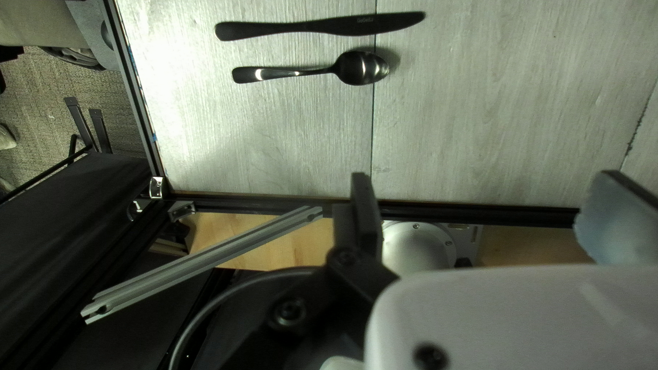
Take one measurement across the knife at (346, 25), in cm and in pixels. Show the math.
Real size ≈ 23.7 cm
Edges: (215, 32), (419, 22)
Apparent size = √((419 - 215)² + (32 - 22)²) = 204 px
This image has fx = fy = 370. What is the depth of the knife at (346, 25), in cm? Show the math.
Depth = focal length · real size / apparent size = 370 · 23.7 / 204 = 43.0 cm
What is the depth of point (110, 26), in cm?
45.9
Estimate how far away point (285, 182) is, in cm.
54.0
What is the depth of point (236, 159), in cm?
53.2
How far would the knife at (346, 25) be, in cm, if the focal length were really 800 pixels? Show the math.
Depth = focal length · real size / apparent size = 800 · 23.7 / 204 = 92.9 cm
